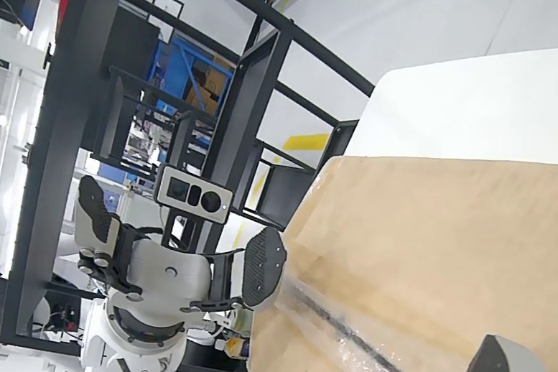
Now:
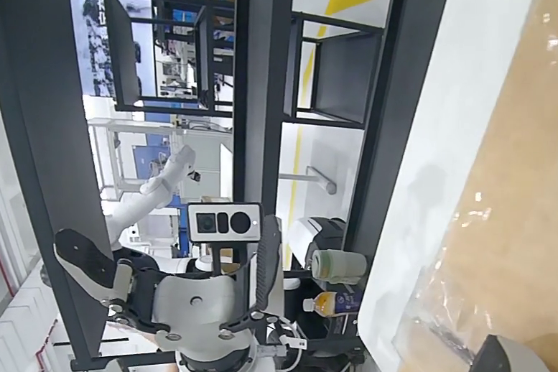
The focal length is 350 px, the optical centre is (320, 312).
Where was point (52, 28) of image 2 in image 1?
[84, 91]
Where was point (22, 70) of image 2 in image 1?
[61, 112]
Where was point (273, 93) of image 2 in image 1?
[230, 184]
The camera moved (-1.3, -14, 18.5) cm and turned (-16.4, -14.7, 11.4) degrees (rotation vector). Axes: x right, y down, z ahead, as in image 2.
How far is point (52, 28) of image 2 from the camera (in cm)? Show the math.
Match in image 1: (84, 91)
Lens distortion: too large to triangulate
Depth by eye ≈ 49.9 cm
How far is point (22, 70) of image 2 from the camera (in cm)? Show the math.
Match in image 1: (61, 112)
Lens distortion: too large to triangulate
Depth by eye ≈ 41.6 cm
